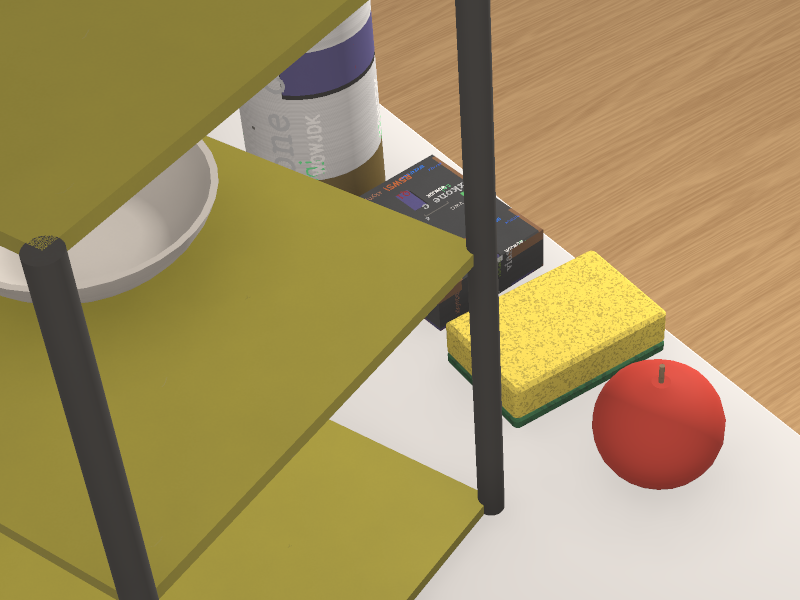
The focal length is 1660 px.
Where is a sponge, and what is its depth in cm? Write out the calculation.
Position in the image: (564, 335)
Opposite edges: (537, 278), (595, 385)
Apparent size = sqrt((595 - 537)^2 + (385 - 278)^2) = 122 px
Actual size: about 6.4 cm
Distance from the camera = focal length * actual size / apparent size = 1660 * 6.4 / 122 = 87.1 cm
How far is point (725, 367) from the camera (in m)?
2.065
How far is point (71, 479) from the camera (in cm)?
58.7
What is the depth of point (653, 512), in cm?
76.6
